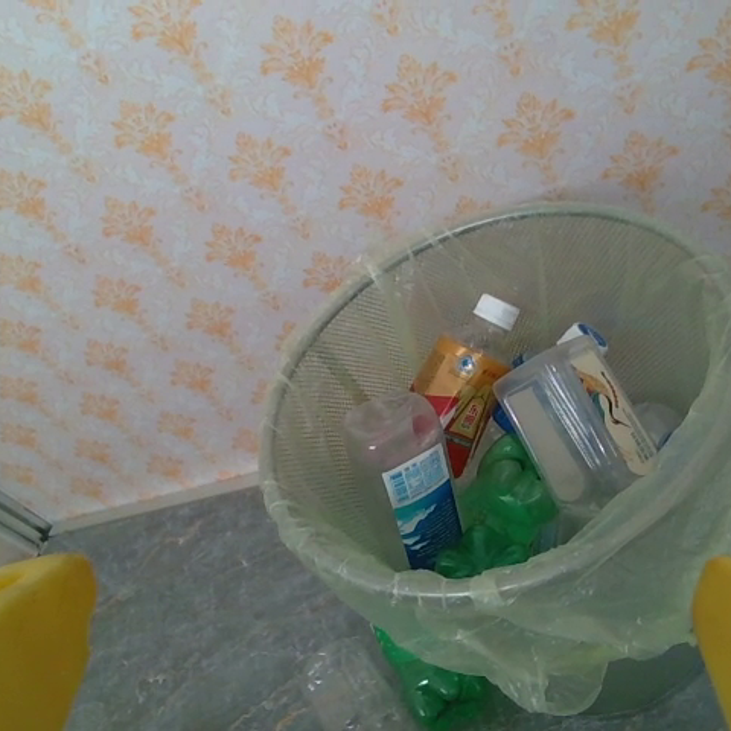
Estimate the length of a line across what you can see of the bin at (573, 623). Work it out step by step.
Physical span ≈ 24.3 cm
Opposite edges: (393, 636), (697, 247)
Apparent span = √((697 − 393)² + (636 − 247)²) = 494 px
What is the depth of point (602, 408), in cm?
34.7
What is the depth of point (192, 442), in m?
0.761
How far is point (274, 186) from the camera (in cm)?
50.8
